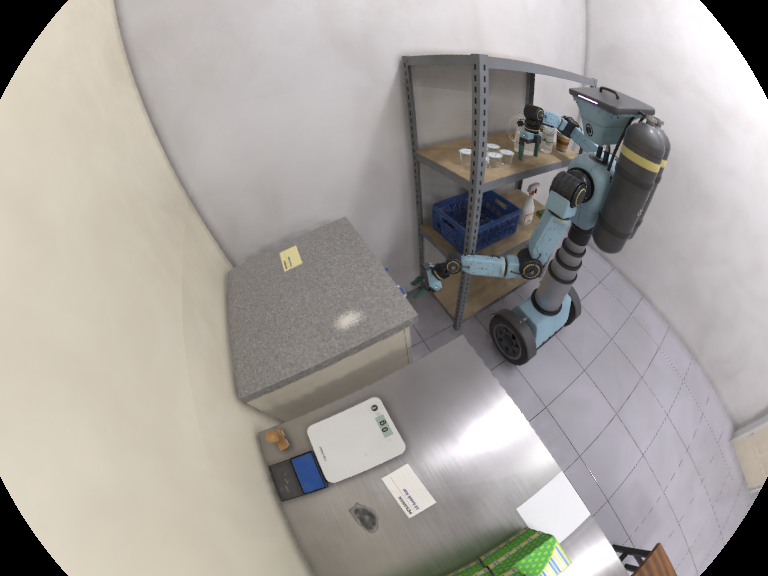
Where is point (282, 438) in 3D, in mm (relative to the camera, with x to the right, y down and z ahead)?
(-276, 409, 581)

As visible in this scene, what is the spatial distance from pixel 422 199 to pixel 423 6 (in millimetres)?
1026

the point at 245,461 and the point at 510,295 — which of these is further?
the point at 510,295

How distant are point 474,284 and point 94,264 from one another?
1.869m

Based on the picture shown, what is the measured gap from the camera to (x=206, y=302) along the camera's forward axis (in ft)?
2.270

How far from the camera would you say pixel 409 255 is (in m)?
1.624

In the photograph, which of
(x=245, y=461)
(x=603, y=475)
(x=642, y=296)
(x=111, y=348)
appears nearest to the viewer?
(x=111, y=348)

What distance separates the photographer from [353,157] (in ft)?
3.367

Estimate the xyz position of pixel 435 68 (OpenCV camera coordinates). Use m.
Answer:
(0.232, -0.988, 0.849)

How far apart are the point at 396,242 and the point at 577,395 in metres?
1.494

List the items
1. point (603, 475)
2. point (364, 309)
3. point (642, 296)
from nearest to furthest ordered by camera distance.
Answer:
point (364, 309) < point (603, 475) < point (642, 296)

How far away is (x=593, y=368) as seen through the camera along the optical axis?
4.122 ft

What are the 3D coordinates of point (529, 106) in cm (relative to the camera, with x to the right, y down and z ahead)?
(59.4, -74.0, 74.9)

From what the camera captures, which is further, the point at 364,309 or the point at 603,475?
the point at 603,475

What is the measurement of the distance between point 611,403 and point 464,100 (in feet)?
6.526

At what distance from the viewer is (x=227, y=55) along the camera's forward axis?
503 mm

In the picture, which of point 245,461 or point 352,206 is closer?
point 245,461

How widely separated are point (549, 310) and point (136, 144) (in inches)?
73.32

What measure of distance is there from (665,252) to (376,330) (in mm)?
2321

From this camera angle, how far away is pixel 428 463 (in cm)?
52.1

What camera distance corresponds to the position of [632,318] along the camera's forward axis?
1.387 m

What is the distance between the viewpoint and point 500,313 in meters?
1.302

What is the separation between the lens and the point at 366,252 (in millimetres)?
919
